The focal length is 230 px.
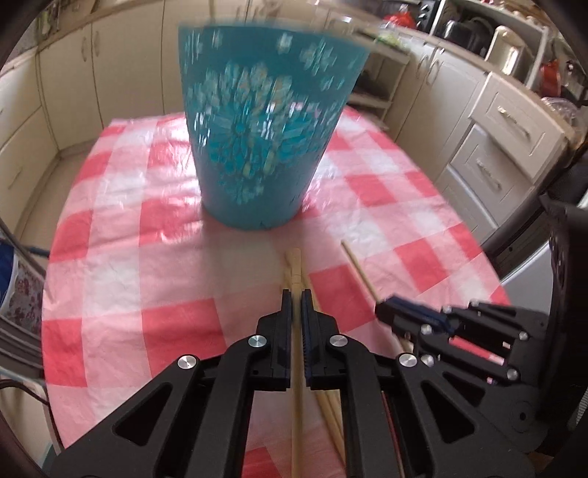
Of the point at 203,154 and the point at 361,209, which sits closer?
the point at 203,154

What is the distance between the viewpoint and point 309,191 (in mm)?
242

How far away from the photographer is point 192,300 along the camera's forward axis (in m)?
0.147

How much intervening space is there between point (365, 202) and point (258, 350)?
0.216 m

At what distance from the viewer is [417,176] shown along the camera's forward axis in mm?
313

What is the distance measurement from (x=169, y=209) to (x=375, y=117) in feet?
3.550

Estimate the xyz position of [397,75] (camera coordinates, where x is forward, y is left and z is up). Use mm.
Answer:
(824, -530, 822)

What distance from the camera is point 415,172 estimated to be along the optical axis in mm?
320

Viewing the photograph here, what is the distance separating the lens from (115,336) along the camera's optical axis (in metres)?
0.112

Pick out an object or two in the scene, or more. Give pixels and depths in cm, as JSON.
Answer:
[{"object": "red-and-white checked tablecloth", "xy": [129, 257], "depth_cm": 15.1}, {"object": "pale wooden chopstick", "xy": [295, 265], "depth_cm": 17.4}, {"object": "teal plastic basket", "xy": [257, 129], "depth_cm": 11.3}]

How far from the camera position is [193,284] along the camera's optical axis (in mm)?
155

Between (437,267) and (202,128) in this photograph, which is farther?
(437,267)

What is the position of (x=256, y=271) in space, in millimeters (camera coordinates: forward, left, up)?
(173, 28, -25)

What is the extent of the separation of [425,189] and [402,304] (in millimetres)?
235

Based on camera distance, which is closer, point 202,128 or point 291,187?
point 202,128

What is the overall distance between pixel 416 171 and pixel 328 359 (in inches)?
13.85

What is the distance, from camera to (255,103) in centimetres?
9.9

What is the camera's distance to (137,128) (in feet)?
0.859
